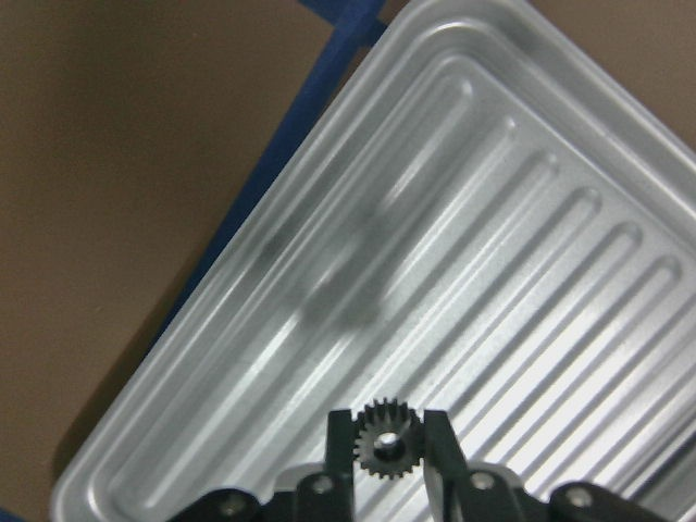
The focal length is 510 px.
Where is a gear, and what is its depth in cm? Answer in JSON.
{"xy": [389, 445], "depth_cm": 14.1}
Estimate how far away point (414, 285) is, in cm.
18.5
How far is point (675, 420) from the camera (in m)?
0.20
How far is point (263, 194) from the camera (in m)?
0.18
